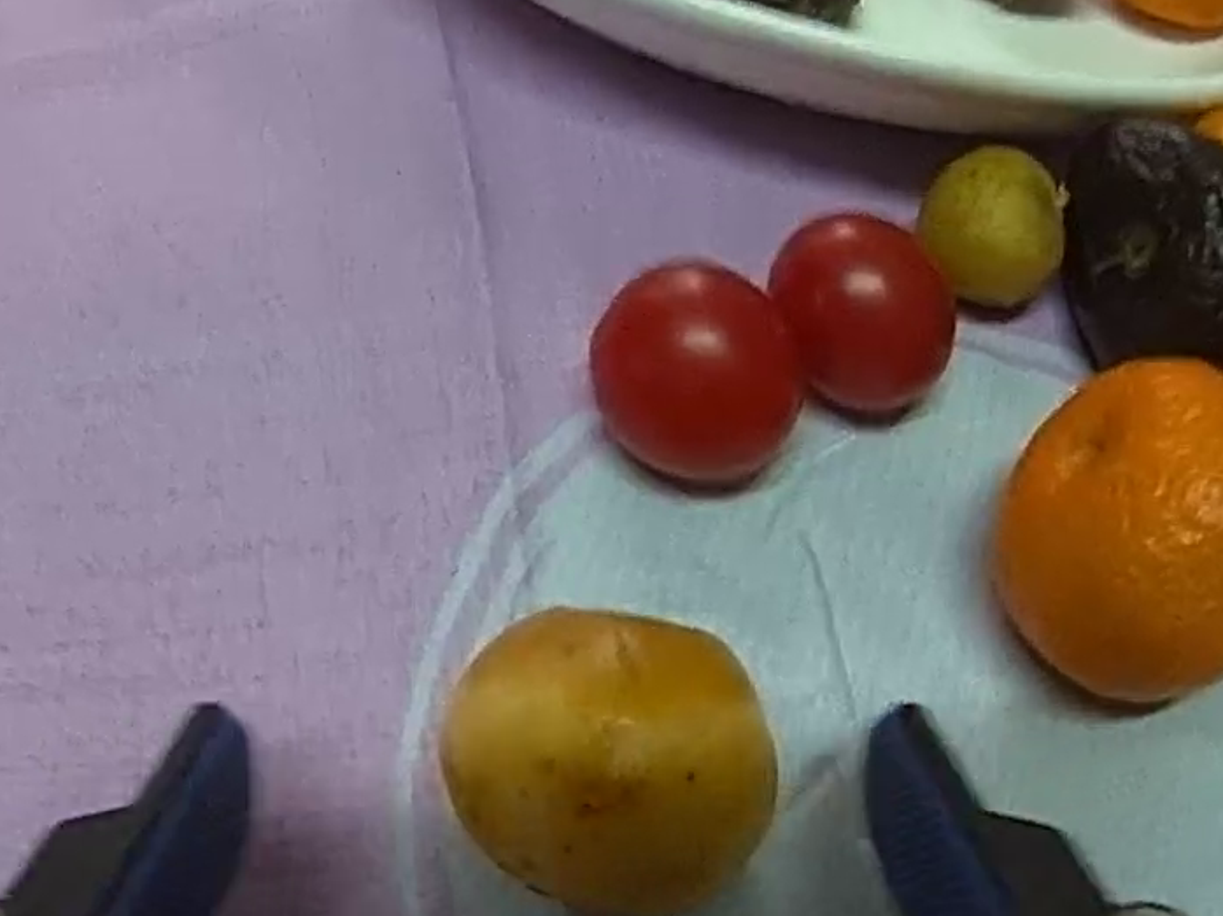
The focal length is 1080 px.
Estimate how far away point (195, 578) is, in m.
0.146
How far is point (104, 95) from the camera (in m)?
0.206
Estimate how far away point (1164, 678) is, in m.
0.119
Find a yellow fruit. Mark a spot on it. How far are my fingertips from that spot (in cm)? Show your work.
Where the fingertips would meet: pixel (549, 717), depth ~ 13.1 cm
Yellow fruit: pixel (607, 757), depth ~ 10.2 cm
Forward = object depth - fingertip depth = 10.2 - 13.1 = -2.9 cm
Right of the fingertips ~ 0.6 cm
Down from the fingertips ~ -0.3 cm
Distance = sqrt(forward**2 + right**2 + down**2) = sqrt((-2.9)**2 + 0.6**2 + (-0.3)**2) = 3.0 cm
